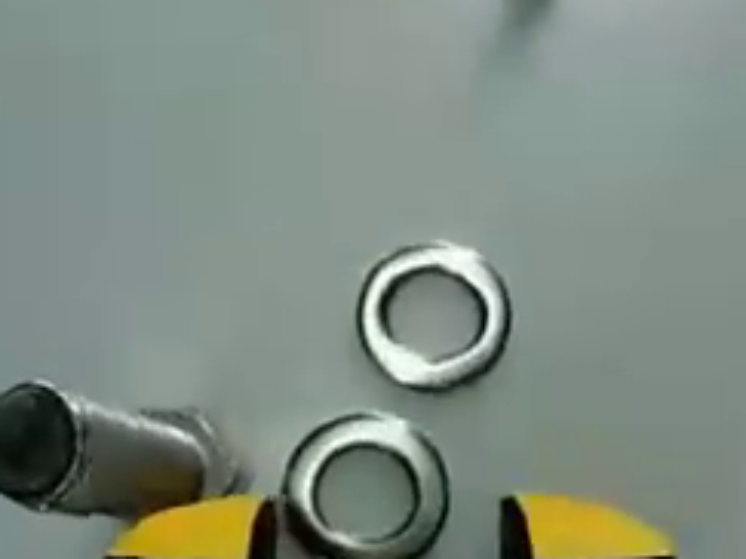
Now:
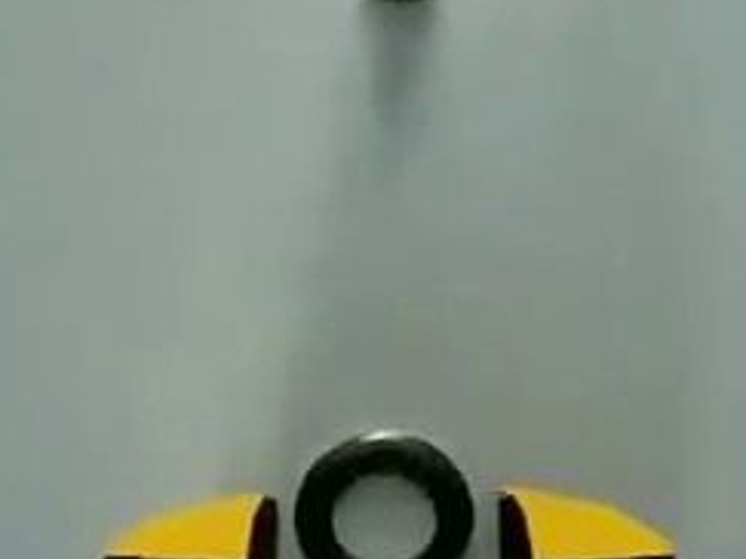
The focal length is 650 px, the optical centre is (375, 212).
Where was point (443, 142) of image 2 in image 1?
[546, 69]
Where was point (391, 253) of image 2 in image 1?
[491, 128]
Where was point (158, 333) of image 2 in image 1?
[293, 140]
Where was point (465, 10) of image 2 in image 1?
[583, 6]
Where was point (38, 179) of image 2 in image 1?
[228, 23]
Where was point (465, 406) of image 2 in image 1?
[523, 249]
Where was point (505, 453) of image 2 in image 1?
[547, 295]
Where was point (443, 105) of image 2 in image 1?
[551, 47]
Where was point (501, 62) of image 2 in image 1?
[600, 32]
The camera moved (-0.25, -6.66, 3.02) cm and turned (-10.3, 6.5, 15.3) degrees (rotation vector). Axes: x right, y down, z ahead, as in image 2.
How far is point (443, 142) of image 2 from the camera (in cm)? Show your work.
In image 1: (546, 69)
Lens distortion: small
With the camera's turn undone = (546, 69) rotated by (10.3, -6.5, -15.3) degrees = (417, -87)
Shift in y = -87 − 142 = -229 px
Pixels from centre = -87 − 212 = -299 px
Depth = (focal length × move down − pixels from centre × move ahead) ÷ shift = (650 × (-6.66) − (-299) × 3.02) ÷ (-229) = (-4329 − (-902.98)) ÷ (-229) = -3426.02 ÷ (-229) = 15.0 cm
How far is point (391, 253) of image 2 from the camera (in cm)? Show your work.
In image 1: (491, 128)
Lens distortion: small
With the camera's turn undone = (491, 128) rotated by (10.3, -6.5, -15.3) degrees = (377, -11)
Shift in y = -11 − 253 = -264 px
Pixels from centre = -11 − 212 = -223 px
Depth = (focal length × move down − pixels from centre × move ahead) ÷ shift = (650 × (-6.66) − (-223) × 3.02) ÷ (-264) = (-4329 − (-673.46)) ÷ (-264) = -3655.54 ÷ (-264) = 13.8 cm
